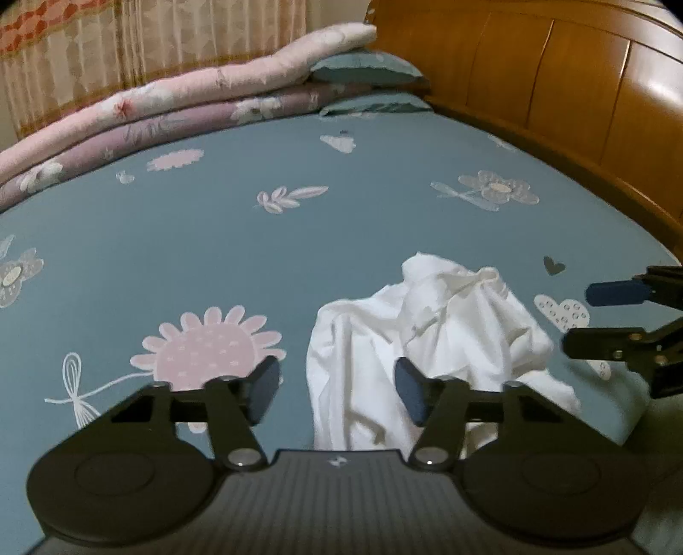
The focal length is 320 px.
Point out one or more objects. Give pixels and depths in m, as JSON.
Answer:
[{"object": "crumpled white garment", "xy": [431, 337], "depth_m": 0.179}, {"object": "wooden headboard", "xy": [555, 77], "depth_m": 0.569}, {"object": "blue flowered bedsheet", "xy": [299, 239], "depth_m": 0.398}]

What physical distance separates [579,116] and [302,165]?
0.72 meters

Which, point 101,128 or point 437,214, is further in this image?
point 101,128

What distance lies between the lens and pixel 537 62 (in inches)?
23.58

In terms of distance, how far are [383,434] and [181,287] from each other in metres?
0.28

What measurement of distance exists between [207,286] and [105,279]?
0.16m

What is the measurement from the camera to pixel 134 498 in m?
0.04

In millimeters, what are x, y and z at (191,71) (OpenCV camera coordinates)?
(-1048, -1539, 1685)

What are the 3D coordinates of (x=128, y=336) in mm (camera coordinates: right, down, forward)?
(-218, 50, 275)

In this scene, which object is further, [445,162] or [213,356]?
[445,162]

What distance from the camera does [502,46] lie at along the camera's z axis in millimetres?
679

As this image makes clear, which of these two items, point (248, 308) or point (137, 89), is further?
point (137, 89)

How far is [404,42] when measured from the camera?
3.487 ft

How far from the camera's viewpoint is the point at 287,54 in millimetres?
819

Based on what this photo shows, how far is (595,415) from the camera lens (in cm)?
20.8

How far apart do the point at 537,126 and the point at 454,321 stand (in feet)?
2.79

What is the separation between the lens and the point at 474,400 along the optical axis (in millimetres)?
82

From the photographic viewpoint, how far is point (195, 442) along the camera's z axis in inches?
7.97
